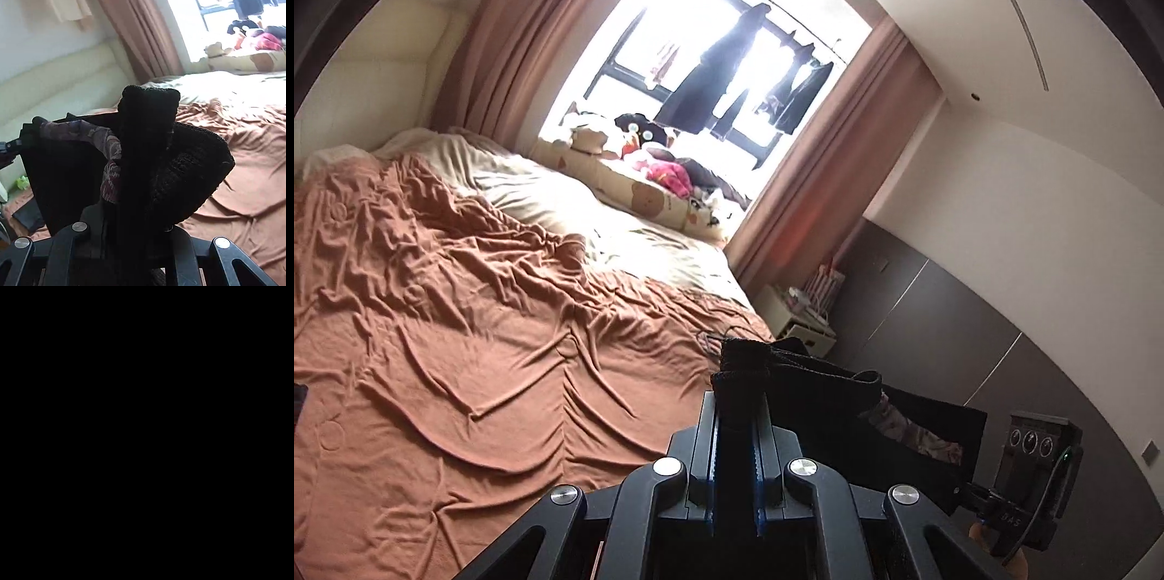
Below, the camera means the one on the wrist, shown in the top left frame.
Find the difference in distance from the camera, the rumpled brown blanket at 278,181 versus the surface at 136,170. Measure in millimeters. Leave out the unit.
342
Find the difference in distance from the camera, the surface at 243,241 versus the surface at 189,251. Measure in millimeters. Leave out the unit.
262
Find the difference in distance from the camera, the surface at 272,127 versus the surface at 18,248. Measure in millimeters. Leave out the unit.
529
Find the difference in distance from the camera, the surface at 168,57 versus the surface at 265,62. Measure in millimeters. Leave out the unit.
431
